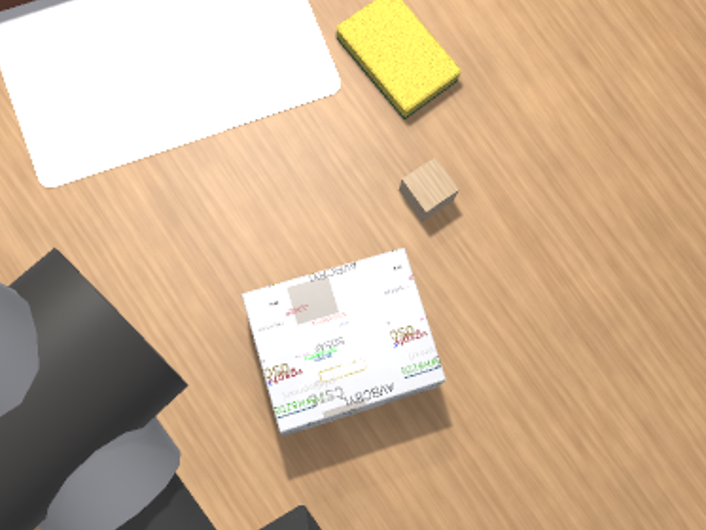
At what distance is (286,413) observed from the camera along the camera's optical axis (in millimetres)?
828

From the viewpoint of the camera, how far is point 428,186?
0.90m

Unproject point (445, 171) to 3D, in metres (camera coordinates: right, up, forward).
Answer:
(0.082, 0.083, 0.904)

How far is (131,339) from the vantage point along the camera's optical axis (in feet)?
1.67

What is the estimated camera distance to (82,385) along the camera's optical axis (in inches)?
19.82

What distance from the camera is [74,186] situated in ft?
3.04

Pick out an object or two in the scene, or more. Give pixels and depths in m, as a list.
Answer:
- block [428,190]: 0.899 m

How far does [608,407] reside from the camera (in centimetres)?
90.2

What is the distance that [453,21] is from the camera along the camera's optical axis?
0.97 m

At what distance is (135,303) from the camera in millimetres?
906
